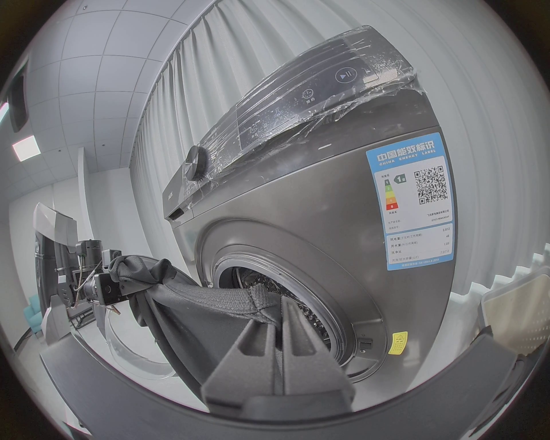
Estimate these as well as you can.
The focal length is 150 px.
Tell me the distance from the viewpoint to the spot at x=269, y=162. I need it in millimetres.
154mm.
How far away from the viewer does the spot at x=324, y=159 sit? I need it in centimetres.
12.5cm.
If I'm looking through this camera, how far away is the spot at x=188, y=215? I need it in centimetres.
30.5cm.
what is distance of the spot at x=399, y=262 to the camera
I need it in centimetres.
11.0cm.
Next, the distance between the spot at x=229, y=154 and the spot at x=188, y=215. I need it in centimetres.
20.1cm.
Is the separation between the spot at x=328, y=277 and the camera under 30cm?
Yep.
